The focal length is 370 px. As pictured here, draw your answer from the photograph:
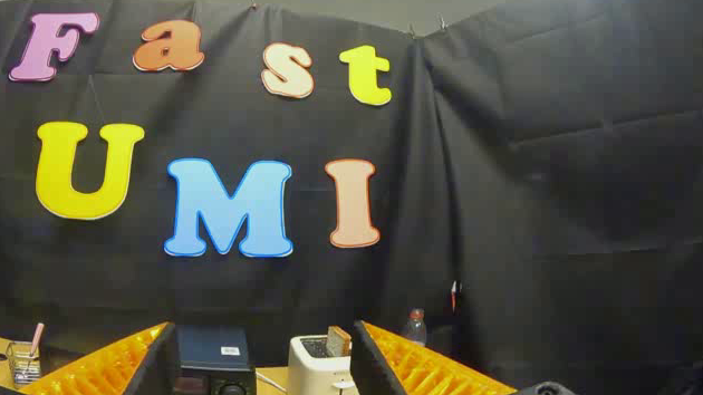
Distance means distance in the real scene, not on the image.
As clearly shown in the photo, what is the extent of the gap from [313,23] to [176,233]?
102.5 centimetres

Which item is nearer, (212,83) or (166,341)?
(166,341)

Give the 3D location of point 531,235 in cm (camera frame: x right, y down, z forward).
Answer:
(48.8, 11.7, 89.1)

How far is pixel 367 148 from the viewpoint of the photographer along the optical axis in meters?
1.193

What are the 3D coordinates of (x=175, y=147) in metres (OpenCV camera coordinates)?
(-0.488, -0.161, 0.932)

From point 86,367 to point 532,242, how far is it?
0.986 meters

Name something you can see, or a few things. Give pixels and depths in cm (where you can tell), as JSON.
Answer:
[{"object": "wire cup", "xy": [23, 360]}, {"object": "white pop-up toaster", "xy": [323, 381], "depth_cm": 53.5}, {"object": "bottle", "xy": [416, 326], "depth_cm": 75.6}]

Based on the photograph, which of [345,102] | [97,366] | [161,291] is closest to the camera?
[97,366]

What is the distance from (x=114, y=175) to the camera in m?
0.835

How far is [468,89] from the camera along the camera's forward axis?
1.159 metres

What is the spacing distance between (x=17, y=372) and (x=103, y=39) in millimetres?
1160

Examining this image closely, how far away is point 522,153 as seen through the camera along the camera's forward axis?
3.162 feet

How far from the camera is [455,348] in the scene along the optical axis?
986 millimetres

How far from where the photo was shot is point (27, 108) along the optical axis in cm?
74.1

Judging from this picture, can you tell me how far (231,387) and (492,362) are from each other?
2.387 ft

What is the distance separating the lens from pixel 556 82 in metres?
0.879

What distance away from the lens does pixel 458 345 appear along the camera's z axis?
3.210 ft

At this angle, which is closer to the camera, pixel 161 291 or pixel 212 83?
pixel 161 291
